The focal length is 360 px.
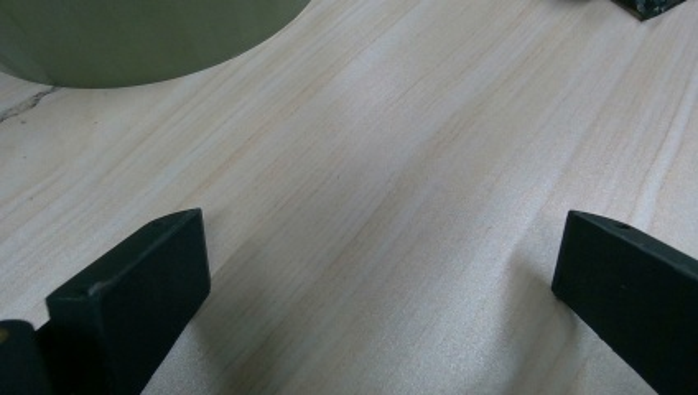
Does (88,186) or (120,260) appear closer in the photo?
(120,260)

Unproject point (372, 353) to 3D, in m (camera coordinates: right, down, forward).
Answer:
(0.006, 0.039, 0.088)

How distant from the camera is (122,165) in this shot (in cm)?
11.3

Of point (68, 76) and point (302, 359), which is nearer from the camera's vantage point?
point (302, 359)

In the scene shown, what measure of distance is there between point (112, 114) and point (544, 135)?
5.78 inches

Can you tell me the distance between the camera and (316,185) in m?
0.11

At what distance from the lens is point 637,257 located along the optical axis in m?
0.06

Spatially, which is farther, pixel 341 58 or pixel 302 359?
pixel 341 58

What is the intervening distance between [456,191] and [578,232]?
3.7 cm

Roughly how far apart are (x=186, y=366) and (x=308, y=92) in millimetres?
91

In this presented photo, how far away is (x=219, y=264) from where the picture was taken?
9.8cm

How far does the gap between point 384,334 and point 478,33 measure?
0.392 feet

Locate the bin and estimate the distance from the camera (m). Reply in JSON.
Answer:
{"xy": [124, 41], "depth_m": 0.112}

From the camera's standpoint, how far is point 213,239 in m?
0.10

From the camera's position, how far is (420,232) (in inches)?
4.04

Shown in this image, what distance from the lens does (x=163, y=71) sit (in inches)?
4.94

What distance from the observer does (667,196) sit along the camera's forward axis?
10.8 centimetres

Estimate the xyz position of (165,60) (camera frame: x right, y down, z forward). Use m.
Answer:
(-0.063, -0.047, 0.122)
